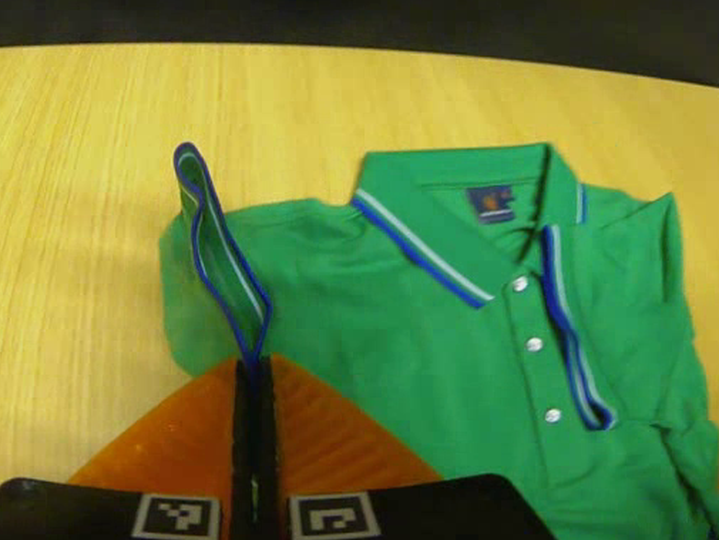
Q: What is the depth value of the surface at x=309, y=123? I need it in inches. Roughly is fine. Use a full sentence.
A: The estimated depth of the surface at x=309, y=123 from the camera is 11 in.
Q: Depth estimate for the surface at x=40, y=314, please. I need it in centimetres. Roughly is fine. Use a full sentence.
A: The distance from the camera to the surface at x=40, y=314 is 17 cm.
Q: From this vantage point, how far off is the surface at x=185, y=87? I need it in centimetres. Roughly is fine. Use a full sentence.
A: The depth of the surface at x=185, y=87 is 26 cm.
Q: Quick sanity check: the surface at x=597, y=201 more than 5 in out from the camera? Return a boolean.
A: True
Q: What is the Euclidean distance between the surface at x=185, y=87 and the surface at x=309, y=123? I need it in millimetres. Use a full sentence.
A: The direct distance between the surface at x=185, y=87 and the surface at x=309, y=123 works out to 87 mm.
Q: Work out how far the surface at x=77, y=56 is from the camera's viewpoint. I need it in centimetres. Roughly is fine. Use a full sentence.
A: Looking through the camera, the surface at x=77, y=56 is about 24 cm away.
